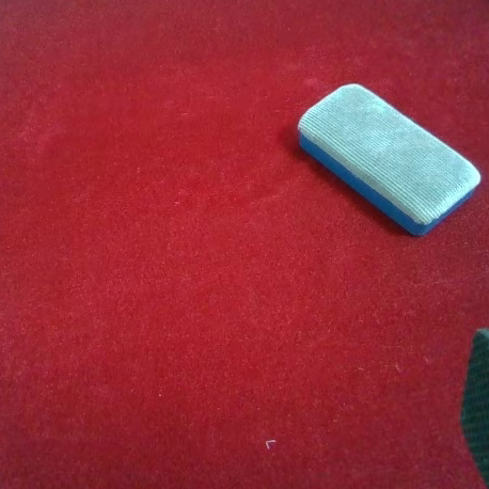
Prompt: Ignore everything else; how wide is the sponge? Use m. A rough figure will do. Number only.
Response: 0.06

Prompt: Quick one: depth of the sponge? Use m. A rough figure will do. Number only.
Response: 0.41

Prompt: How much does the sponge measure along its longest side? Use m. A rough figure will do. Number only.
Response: 0.11

